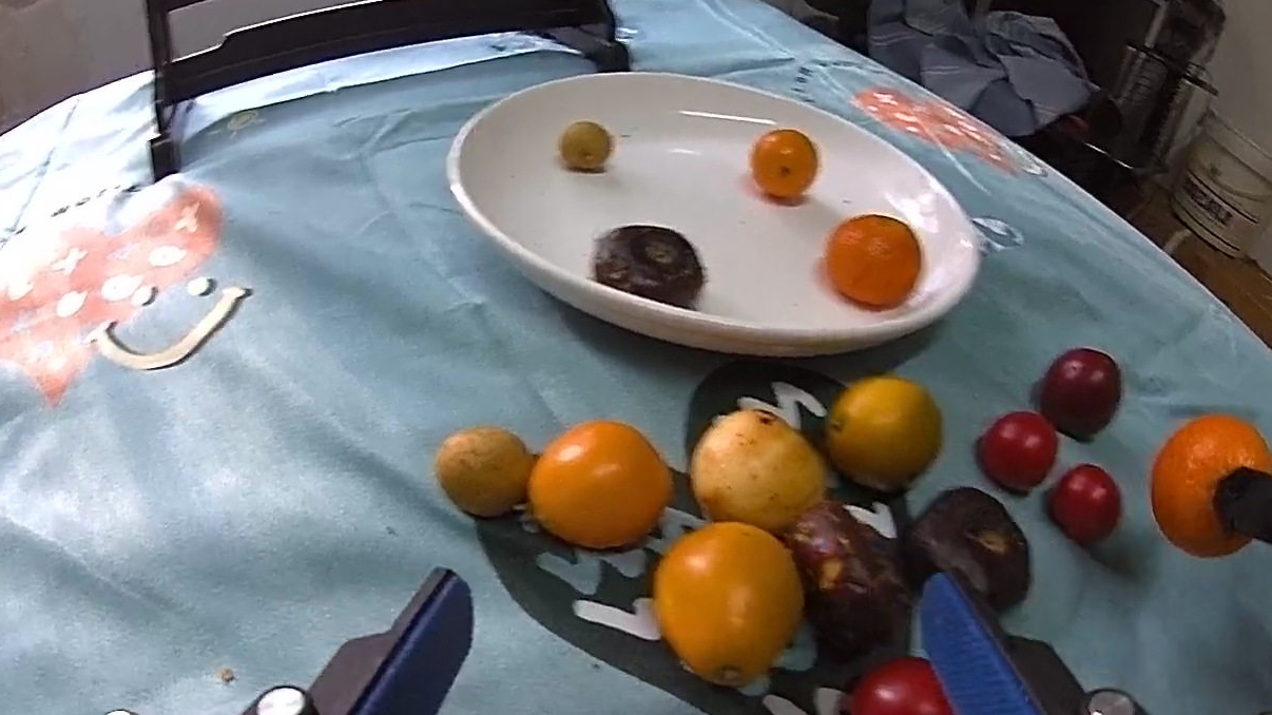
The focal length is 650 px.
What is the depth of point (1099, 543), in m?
0.21
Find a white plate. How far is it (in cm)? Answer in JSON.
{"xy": [686, 135], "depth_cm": 37.2}
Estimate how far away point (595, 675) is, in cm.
15.7
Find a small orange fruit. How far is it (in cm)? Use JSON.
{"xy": [598, 493], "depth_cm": 17.1}
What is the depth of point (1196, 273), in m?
0.96
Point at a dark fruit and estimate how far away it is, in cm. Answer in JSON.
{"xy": [967, 536], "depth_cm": 18.4}
